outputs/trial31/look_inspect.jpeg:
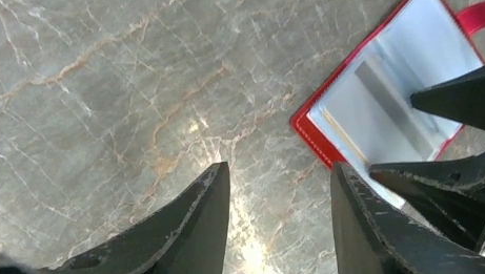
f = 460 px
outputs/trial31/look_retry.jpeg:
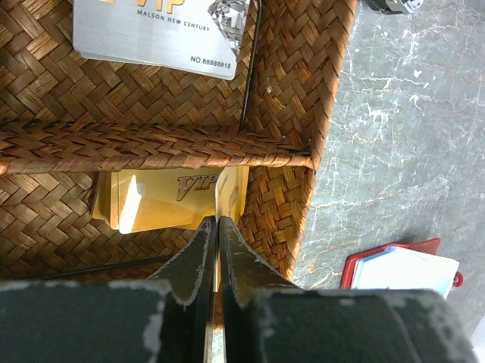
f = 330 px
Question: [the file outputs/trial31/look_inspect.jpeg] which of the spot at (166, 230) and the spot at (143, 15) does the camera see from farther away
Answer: That would be the spot at (143, 15).

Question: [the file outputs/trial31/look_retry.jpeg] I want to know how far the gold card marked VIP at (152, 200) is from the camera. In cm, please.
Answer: 19 centimeters or so.

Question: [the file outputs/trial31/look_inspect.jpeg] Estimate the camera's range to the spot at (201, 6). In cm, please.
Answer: That's 27 centimeters.

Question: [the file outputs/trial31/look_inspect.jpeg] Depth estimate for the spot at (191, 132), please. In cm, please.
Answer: Looks like 27 centimeters.

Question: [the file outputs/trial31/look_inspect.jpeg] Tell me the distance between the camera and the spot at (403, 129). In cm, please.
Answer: About 31 centimeters.

